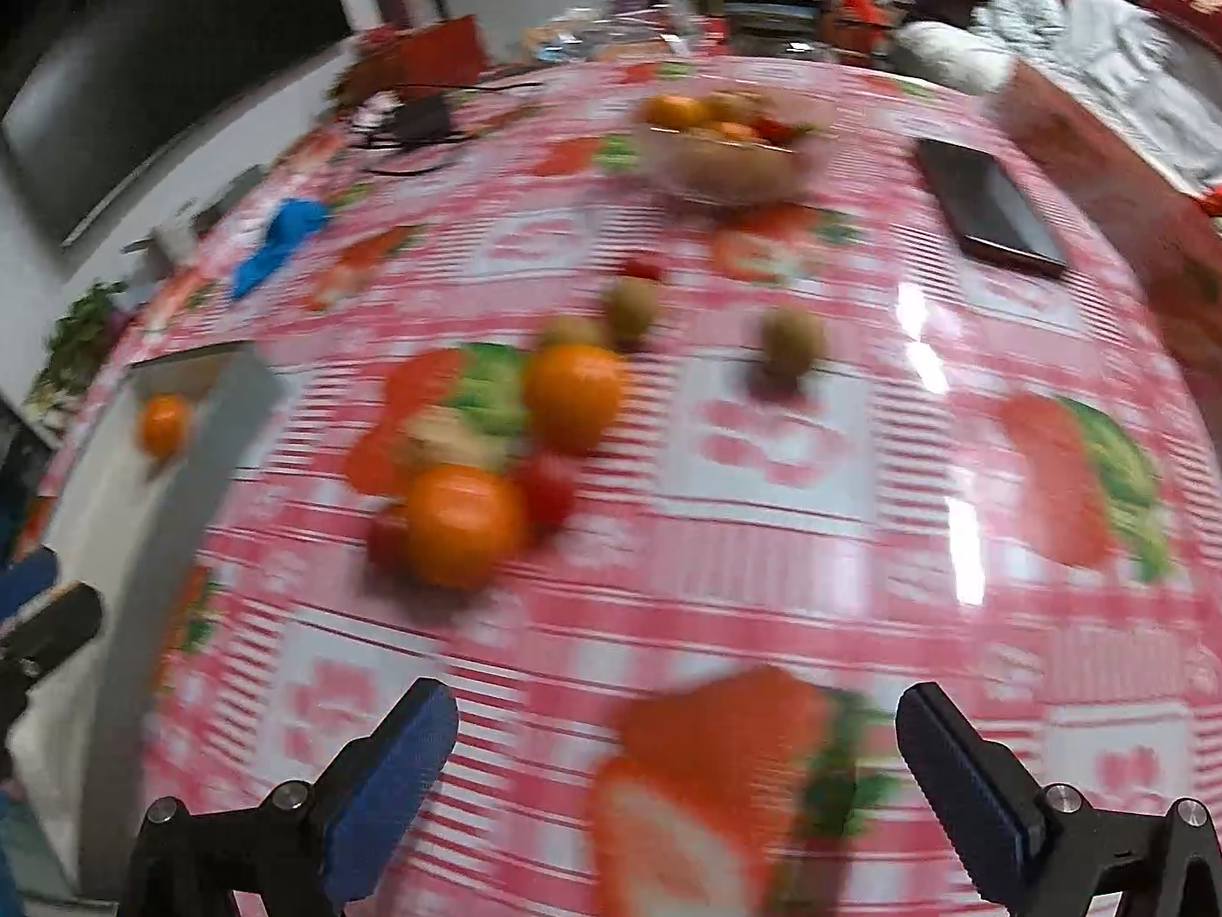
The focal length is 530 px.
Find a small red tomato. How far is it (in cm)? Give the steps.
Location: (547, 476)
Endpoints: (539, 526), (549, 450)
Size in the image = √((549 - 539)² + (526 - 450)²) = 77 px
True size ≈ 2.2 cm
Distance = focal length × true size / size in the image = 530 × 2.2 / 77 = 15.1 cm
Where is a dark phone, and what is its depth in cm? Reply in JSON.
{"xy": [990, 213], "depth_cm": 22.2}
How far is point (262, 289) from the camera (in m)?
0.27
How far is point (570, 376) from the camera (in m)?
0.15
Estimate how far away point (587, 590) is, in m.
0.15
